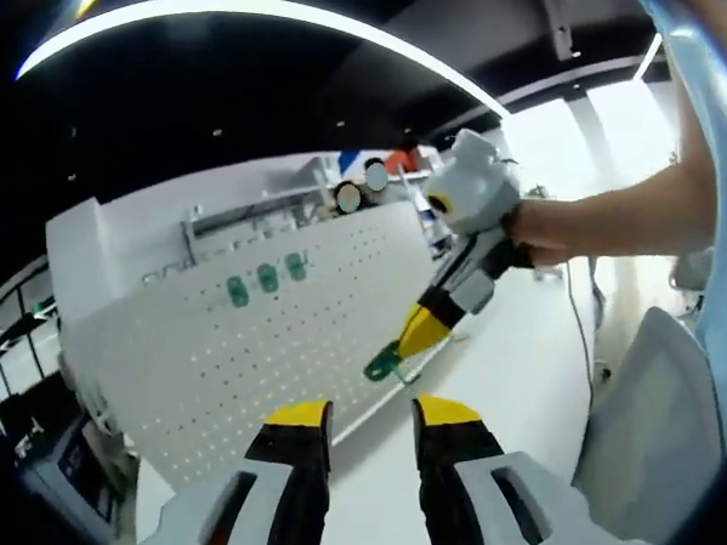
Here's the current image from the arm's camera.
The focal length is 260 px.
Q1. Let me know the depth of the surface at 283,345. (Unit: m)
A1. 0.372m

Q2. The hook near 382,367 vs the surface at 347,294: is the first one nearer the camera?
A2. yes

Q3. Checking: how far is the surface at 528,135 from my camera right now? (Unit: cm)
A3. 381.5cm

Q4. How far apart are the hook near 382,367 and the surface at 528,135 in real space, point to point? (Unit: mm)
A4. 5609mm

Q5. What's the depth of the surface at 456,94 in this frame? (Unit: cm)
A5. 326.3cm

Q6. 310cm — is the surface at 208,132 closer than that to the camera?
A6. yes

